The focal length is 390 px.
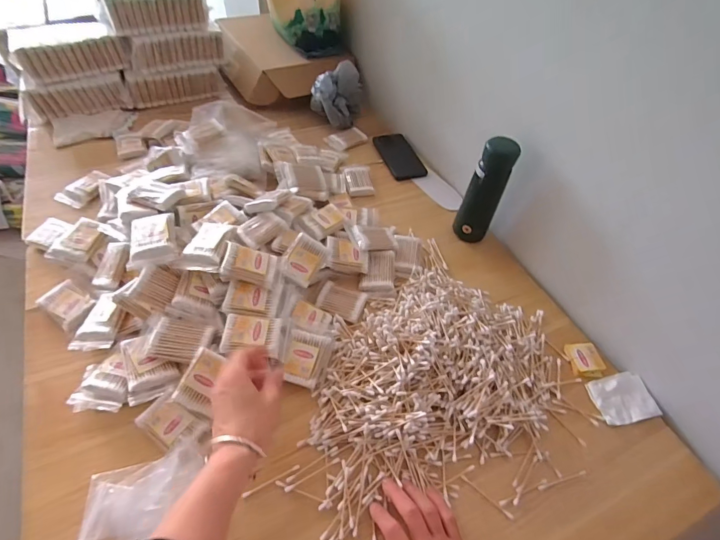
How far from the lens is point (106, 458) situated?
0.46m

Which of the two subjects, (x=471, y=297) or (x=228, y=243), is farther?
(x=471, y=297)

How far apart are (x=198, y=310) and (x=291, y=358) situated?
0.471 ft

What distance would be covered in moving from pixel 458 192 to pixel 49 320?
0.70 metres

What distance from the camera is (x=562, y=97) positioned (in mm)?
531

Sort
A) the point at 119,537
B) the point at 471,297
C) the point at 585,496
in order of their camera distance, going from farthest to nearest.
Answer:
the point at 471,297 > the point at 585,496 > the point at 119,537

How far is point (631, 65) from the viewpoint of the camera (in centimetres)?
43.2

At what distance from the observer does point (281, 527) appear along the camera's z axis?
16.79 inches

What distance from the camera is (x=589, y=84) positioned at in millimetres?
491

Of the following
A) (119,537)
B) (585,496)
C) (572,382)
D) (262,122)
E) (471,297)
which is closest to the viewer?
(119,537)

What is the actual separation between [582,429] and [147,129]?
93.2 centimetres

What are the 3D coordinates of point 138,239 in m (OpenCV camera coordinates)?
(-0.301, -0.041, 0.534)

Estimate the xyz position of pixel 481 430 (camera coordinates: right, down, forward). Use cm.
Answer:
(15.1, 20.0, 48.8)

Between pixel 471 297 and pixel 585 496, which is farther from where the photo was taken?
pixel 471 297

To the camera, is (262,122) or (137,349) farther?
(262,122)

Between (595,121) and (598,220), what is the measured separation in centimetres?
12.8

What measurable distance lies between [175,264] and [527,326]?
1.704 ft

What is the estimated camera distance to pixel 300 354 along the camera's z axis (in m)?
0.52

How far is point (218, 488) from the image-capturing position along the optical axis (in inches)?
12.04

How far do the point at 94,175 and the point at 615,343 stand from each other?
36.59 inches

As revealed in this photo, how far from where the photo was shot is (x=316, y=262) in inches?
22.80

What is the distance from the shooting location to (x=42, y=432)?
463mm

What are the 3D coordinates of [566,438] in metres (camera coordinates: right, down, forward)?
(0.262, 0.214, 0.496)
